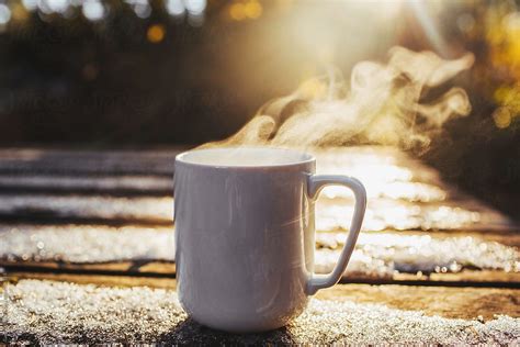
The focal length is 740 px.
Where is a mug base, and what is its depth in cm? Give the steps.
Pixel: (241, 326)
Edges: (190, 317), (286, 324)
Apparent size = sqrt((286 - 190)**2 + (324 - 317)**2) = 96 px
Physical size ~ 5.6 cm
Depth = focal length * physical size / apparent size = 740 * 5.6 / 96 = 43.2 cm
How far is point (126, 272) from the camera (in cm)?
52.8
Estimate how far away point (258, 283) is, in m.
0.426
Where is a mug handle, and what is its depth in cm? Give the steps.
Pixel: (353, 226)
Edges: (331, 286), (343, 176)
Apparent size = sqrt((343 - 331)**2 + (286 - 176)**2) = 111 px
Physical size ~ 6.6 cm
Depth = focal length * physical size / apparent size = 740 * 6.6 / 111 = 44.0 cm
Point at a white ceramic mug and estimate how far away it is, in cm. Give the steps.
Pixel: (251, 234)
Edges: (236, 331), (264, 148)
Apparent size = sqrt((264 - 236)**2 + (331 - 148)**2) = 185 px
Physical size ~ 10.7 cm
Depth = focal length * physical size / apparent size = 740 * 10.7 / 185 = 42.8 cm
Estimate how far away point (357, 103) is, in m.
0.610
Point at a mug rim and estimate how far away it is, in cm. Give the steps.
Pixel: (250, 148)
Edges: (176, 158), (315, 158)
Apparent size = 315 - 176 = 139 px
Physical size ~ 8.8 cm
Depth = focal length * physical size / apparent size = 740 * 8.8 / 139 = 46.8 cm
